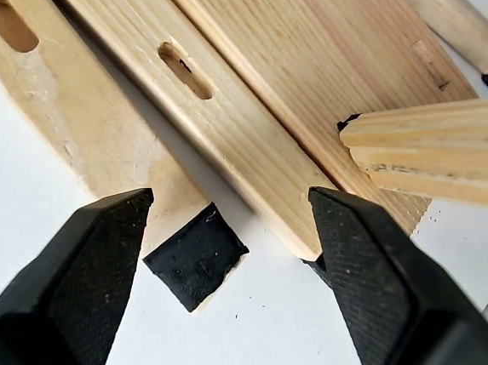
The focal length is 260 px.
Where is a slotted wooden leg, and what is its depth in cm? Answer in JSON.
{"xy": [428, 150], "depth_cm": 9.5}
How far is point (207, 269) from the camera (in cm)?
10.7
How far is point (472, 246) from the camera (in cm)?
19.6
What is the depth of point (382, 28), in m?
0.161
